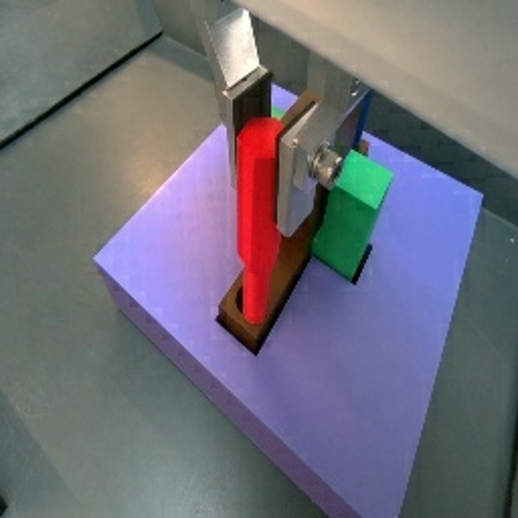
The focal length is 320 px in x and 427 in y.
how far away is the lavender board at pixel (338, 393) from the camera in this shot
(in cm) 19.1 centimetres
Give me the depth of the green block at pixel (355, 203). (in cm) 19.3 centimetres
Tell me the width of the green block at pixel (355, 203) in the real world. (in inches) 1.2 inches
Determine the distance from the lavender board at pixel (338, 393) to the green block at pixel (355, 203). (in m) 0.087 metres
